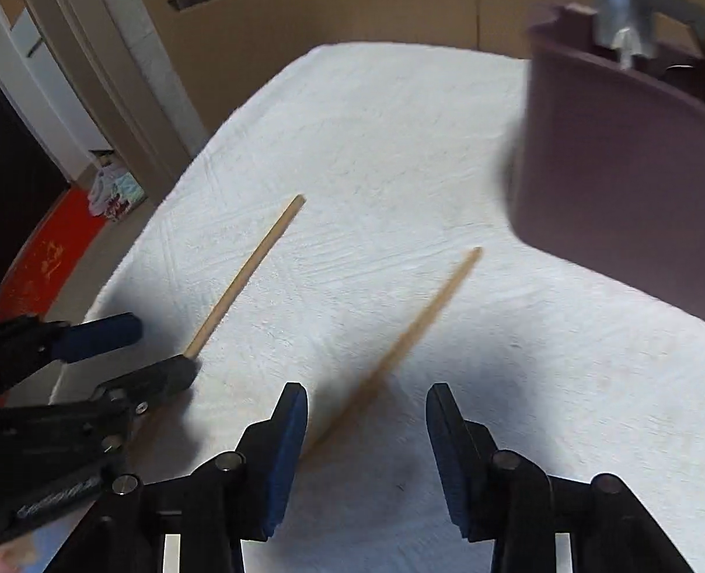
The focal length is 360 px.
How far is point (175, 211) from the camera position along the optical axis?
0.765 ft

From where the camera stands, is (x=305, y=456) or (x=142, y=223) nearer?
(x=305, y=456)

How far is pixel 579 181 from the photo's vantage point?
117 mm

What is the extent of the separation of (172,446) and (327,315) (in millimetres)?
102

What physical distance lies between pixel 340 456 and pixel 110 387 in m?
0.100

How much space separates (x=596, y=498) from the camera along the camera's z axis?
0.052 m

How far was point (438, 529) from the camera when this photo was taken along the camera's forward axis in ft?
0.364

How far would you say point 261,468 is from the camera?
0.247 ft

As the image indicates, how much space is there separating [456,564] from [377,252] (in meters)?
0.148

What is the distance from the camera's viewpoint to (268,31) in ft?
1.239

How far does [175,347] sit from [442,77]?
28.7 centimetres

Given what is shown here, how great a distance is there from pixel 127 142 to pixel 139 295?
0.501 m

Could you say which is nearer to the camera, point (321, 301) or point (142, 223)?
point (321, 301)

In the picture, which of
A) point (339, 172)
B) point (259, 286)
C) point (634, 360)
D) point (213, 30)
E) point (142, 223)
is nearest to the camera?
point (634, 360)

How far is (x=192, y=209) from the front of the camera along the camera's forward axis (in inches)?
9.05

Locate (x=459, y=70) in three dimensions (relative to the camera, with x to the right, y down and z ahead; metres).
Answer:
(0.093, -0.195, 0.270)

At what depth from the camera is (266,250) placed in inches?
7.73

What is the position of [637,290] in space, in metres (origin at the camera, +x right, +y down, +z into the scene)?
(0.144, 0.001, 0.140)

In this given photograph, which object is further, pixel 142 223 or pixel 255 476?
pixel 142 223

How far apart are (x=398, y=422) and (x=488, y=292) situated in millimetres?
72

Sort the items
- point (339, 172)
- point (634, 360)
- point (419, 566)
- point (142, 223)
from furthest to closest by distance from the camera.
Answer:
point (142, 223) → point (339, 172) → point (634, 360) → point (419, 566)

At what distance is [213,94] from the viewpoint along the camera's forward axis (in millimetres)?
525

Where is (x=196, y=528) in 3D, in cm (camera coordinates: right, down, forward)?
(-3.1, 4.6, 5.3)
